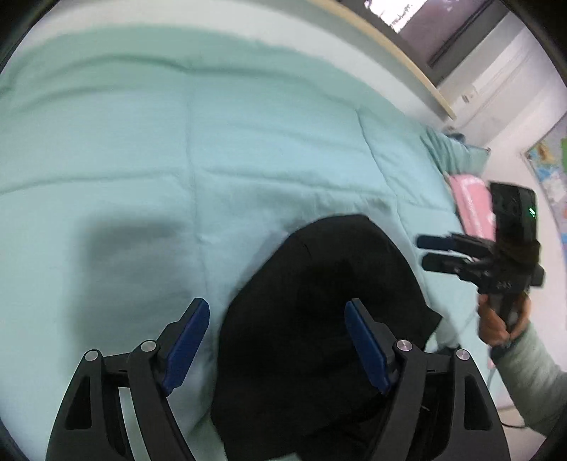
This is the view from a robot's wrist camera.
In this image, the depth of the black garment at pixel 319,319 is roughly 6.5 inches.
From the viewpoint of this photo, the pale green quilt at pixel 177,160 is 6.8 inches away.
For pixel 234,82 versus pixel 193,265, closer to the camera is pixel 193,265.
